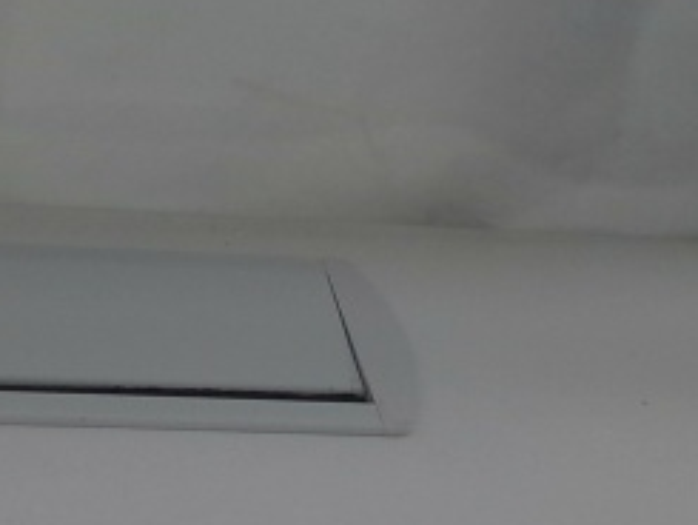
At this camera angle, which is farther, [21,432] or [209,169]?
[209,169]

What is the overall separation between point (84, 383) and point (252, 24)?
0.558 feet

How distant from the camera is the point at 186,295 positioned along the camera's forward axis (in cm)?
51.0

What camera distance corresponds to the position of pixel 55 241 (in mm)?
533

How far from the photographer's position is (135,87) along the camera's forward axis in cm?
53.5

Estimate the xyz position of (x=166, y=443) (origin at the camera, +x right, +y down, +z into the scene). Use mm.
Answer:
(-61, 60, 428)

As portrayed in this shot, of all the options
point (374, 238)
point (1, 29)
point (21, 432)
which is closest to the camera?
point (21, 432)

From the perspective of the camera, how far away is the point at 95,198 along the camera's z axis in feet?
1.844

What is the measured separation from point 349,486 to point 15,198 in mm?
220

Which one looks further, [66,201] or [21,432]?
[66,201]

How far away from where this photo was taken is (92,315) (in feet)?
1.603

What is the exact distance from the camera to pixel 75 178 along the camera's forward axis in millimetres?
555

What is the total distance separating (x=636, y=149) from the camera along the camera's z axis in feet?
1.971

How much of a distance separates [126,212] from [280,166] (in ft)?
0.233

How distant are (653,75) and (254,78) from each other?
17.6 cm

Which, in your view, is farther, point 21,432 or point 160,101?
point 160,101

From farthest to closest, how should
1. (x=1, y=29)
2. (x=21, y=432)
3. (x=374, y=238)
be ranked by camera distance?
1. (x=374, y=238)
2. (x=1, y=29)
3. (x=21, y=432)

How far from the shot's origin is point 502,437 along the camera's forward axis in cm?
46.3

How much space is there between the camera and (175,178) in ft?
1.845

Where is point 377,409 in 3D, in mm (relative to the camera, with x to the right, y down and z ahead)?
(10, 52, 465)

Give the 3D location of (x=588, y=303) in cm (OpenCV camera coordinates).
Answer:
(9.8, 1.7, 55.1)

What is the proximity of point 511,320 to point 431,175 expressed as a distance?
0.085 m

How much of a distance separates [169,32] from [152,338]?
0.130 meters
